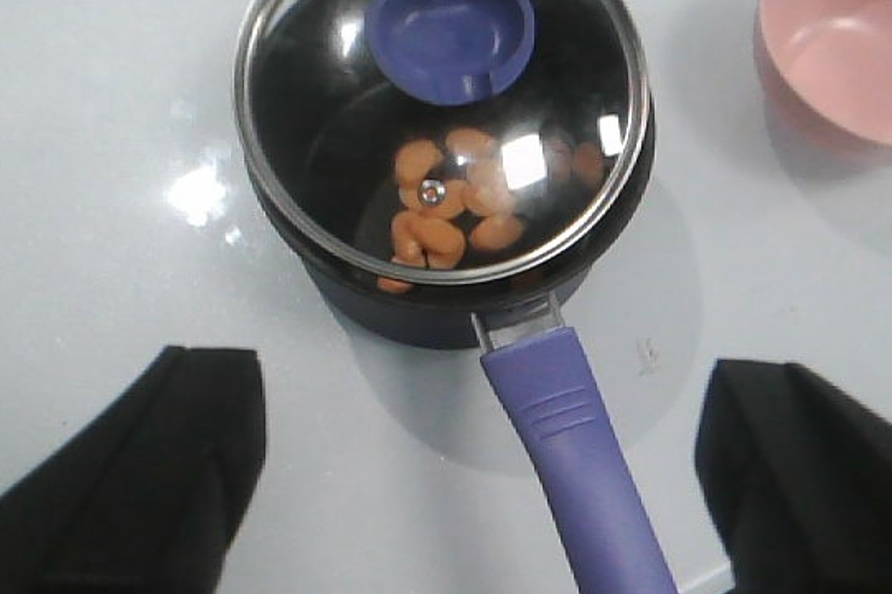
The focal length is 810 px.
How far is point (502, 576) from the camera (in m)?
0.352
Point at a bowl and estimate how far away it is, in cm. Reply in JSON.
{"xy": [881, 15], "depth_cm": 43.8}
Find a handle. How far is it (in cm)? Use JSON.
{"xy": [539, 375], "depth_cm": 29.3}
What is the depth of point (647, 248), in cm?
41.2
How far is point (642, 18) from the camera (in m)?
0.467
